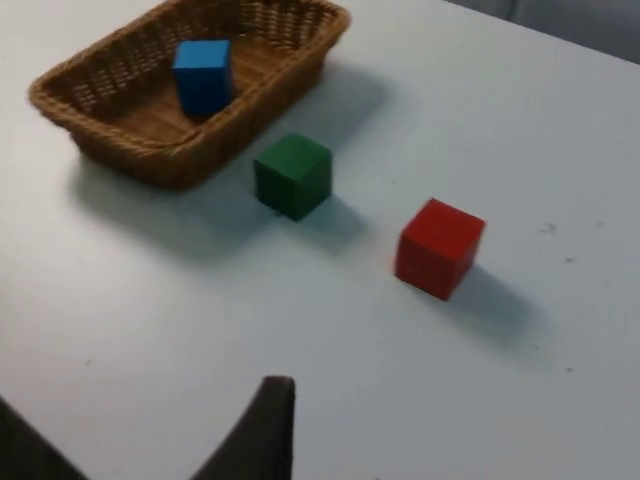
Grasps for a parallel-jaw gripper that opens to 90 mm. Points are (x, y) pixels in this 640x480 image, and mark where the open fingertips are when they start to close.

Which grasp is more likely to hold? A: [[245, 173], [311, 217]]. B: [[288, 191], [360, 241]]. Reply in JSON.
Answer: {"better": "A", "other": "finger_hits_object"}

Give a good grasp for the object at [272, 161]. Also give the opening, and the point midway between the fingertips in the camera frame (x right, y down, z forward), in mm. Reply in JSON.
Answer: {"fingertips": [[243, 176], [316, 213]], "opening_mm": 82, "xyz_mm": [-35, -56, 537]}

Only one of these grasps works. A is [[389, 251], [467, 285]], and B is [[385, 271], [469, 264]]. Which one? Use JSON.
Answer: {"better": "A", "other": "finger_hits_object"}

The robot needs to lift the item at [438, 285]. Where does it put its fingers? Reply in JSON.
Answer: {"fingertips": [[386, 236], [493, 271]]}

